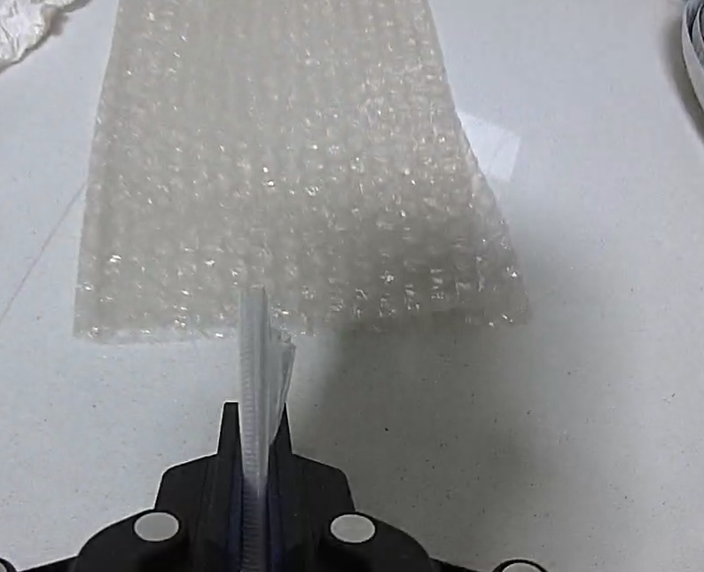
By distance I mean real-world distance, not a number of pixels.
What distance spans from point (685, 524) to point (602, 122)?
20.0 cm

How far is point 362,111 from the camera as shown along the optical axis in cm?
24.9

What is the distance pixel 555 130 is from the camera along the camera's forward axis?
0.845ft

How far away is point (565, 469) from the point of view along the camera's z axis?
0.20 m

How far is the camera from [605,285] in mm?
227

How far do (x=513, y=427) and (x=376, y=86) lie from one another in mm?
167

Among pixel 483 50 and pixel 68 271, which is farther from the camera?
pixel 483 50

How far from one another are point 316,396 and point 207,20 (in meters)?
0.21

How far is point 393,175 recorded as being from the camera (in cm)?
23.7

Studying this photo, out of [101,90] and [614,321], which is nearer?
[614,321]

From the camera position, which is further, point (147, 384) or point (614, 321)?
point (614, 321)

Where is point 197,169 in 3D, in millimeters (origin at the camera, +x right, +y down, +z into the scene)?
(-68, -52, 232)

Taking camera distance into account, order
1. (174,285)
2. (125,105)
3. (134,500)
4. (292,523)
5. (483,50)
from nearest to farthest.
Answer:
(292,523) → (134,500) → (174,285) → (125,105) → (483,50)

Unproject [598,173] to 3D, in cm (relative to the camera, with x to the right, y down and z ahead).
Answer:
(12.5, -5.5, 25.0)

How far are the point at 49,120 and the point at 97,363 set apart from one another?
5.45 inches

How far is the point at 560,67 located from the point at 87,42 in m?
0.27

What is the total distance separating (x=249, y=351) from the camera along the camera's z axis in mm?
104

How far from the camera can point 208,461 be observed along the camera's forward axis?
0.311 feet

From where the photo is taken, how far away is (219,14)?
272 mm

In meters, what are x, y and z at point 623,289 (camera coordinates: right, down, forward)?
(0.124, 0.001, 0.227)

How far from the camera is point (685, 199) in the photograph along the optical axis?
250 mm

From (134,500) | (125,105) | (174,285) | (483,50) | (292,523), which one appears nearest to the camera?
(292,523)

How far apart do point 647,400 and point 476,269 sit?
0.10 m
